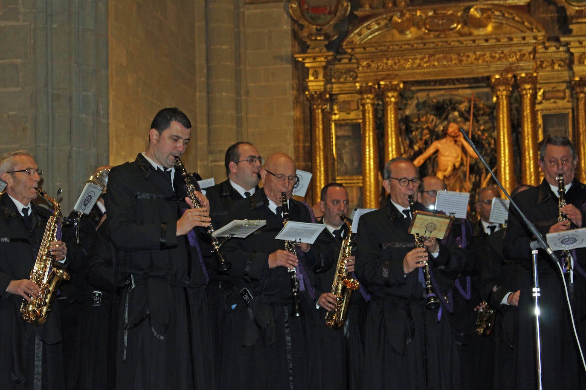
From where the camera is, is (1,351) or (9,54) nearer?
(1,351)

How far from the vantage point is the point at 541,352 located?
5508mm

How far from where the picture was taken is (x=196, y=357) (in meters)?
4.91

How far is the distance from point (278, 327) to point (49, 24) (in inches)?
206

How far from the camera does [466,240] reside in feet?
24.8

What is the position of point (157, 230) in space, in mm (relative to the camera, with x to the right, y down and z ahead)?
(-827, 220, 4734)

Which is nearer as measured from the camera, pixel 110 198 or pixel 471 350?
pixel 110 198

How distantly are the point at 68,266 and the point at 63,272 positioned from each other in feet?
1.13

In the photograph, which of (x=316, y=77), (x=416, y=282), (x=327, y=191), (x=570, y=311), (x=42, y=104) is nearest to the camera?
(x=570, y=311)

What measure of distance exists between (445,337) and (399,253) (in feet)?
2.27

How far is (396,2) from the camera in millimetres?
12547

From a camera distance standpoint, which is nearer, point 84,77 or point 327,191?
point 327,191

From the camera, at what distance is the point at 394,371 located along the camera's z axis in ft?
18.5

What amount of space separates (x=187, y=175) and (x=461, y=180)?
7.68 m

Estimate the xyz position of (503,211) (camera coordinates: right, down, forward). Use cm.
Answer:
(205, 16, 756)

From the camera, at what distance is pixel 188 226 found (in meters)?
4.73

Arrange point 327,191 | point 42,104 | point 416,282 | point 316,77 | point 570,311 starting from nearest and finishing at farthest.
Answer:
point 570,311
point 416,282
point 327,191
point 42,104
point 316,77

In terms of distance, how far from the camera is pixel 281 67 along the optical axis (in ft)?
42.1

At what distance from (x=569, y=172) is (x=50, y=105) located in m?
5.86

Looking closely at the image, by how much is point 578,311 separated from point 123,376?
317 centimetres

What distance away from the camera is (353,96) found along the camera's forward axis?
12.7m

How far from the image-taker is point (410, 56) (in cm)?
1215

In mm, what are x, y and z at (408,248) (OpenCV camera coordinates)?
(859, 397, 5746)
